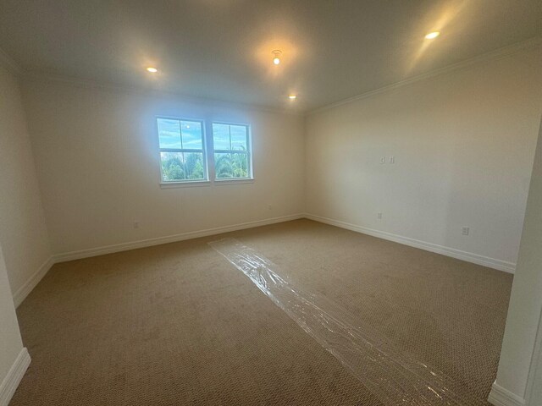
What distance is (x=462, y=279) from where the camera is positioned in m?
2.46

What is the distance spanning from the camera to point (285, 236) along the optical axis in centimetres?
412

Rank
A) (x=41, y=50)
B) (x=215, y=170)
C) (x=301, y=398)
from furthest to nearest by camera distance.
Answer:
(x=215, y=170)
(x=41, y=50)
(x=301, y=398)

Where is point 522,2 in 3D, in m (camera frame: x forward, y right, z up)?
(1.70, 1.91, 1.53)

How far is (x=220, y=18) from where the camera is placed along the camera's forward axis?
1.83m

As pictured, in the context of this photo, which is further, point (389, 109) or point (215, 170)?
point (215, 170)

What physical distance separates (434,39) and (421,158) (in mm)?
1567

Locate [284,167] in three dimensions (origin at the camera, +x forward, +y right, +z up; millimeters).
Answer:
(5051, 297, 795)

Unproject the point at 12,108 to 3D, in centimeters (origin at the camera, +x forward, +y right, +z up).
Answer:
(250, -290, 106)

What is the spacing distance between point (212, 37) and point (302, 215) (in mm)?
4130

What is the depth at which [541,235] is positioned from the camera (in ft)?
3.28

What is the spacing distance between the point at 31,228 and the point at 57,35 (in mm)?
2126

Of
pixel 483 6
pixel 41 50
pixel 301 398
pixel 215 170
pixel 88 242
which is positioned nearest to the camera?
pixel 301 398

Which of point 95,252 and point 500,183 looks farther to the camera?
point 95,252

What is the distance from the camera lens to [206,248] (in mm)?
3592

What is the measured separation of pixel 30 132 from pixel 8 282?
2.42 metres

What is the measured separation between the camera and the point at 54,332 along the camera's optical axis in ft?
5.83

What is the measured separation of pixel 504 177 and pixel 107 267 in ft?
16.5

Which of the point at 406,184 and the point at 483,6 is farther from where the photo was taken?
the point at 406,184

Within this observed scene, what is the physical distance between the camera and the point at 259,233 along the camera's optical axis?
14.1 ft

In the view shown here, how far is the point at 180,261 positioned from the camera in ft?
10.1

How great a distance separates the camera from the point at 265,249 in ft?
11.5

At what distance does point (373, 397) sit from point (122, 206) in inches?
149
